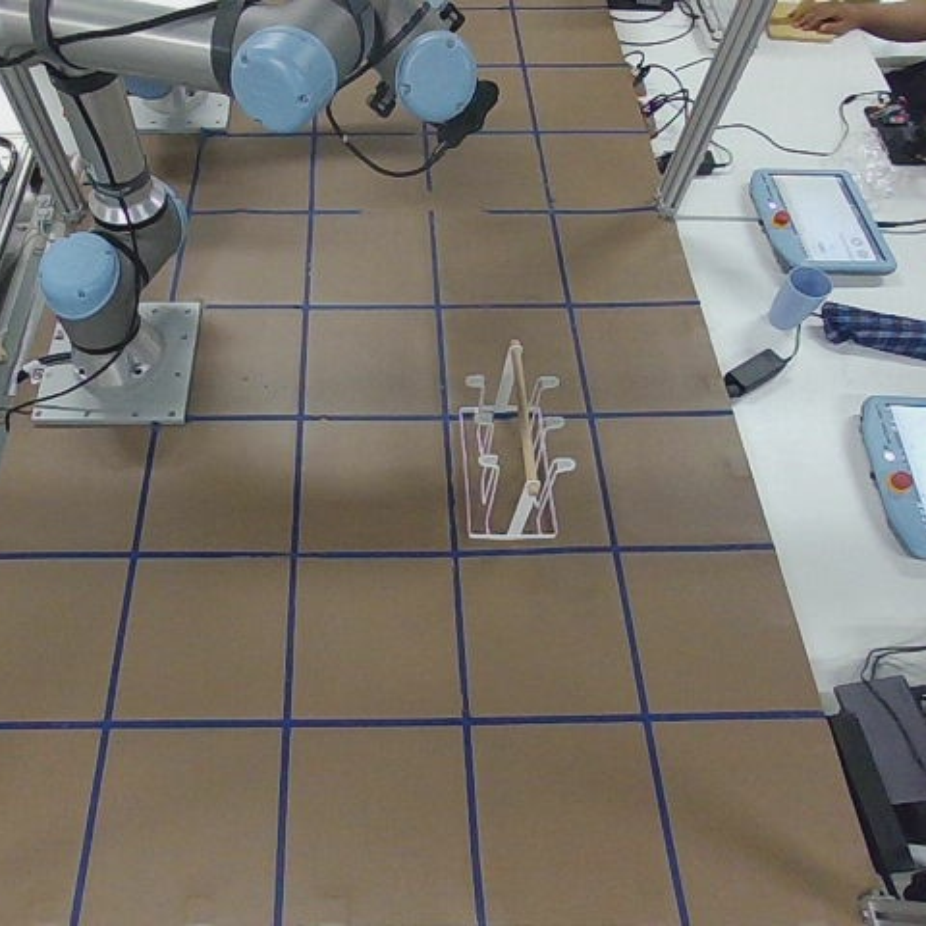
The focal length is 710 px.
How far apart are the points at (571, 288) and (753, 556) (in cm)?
56.3
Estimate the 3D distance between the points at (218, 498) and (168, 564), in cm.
12.5
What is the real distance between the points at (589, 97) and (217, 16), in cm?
126.5
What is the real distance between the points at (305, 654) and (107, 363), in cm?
56.1
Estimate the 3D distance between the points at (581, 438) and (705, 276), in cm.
54.3
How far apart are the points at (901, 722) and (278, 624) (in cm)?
83.2
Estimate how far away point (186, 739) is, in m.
0.94
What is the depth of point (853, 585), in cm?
111.1
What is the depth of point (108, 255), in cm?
103.1
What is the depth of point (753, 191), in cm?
153.2
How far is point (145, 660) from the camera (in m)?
0.98
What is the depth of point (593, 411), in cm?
118.2
